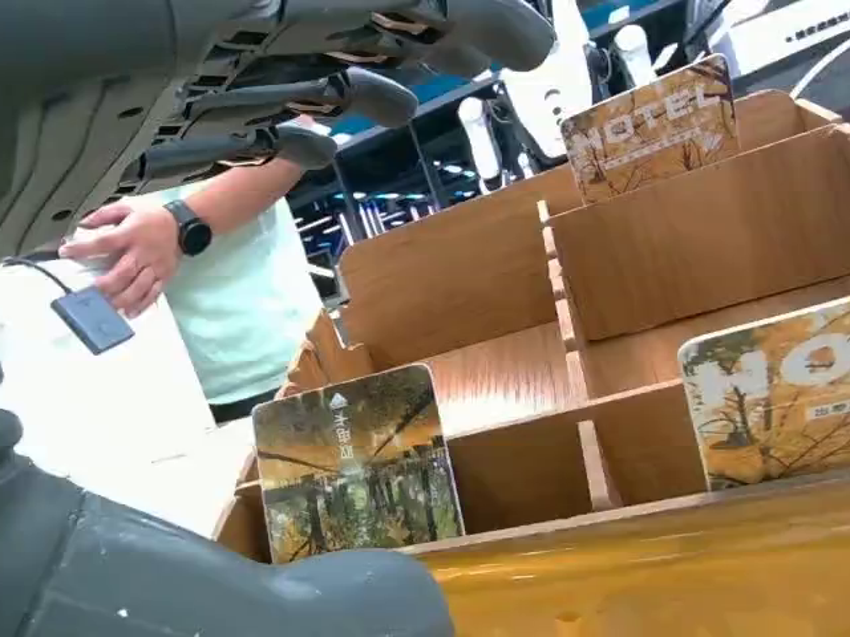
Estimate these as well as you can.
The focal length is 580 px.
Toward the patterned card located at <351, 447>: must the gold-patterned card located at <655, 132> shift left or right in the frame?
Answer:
Left.
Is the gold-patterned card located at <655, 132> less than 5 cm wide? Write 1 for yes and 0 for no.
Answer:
1
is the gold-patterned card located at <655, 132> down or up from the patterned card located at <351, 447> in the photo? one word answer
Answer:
Up.
